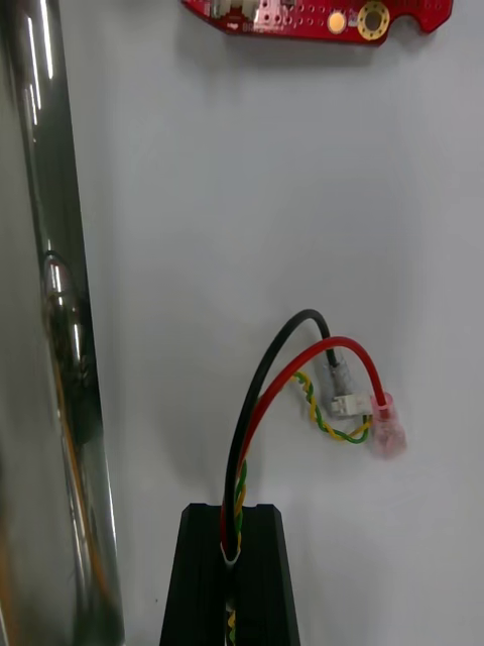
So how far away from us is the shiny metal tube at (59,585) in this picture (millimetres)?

113 mm

